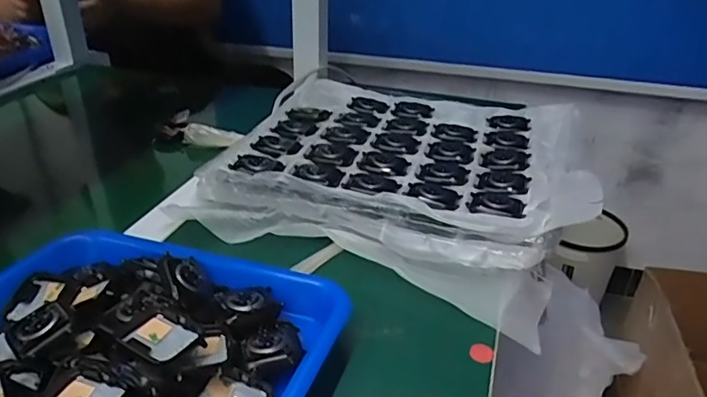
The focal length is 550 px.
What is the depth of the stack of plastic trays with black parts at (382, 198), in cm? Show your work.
Edges: (161, 209), (538, 345)
Physical size ≈ 38.5 cm
Size in the image = √((538 − 161)² + (345 − 209)²) = 401 px
Depth = focal length × physical size / size in the image = 550 × 38.5 / 401 = 52.8 cm
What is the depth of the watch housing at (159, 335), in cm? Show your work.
Edges: (120, 341), (199, 335)
Physical size ≈ 4.6 cm
Size in the image = √((199 − 120)² + (341 − 335)²) = 79 px
Depth = focal length × physical size / size in the image = 550 × 4.6 / 79 = 32.0 cm
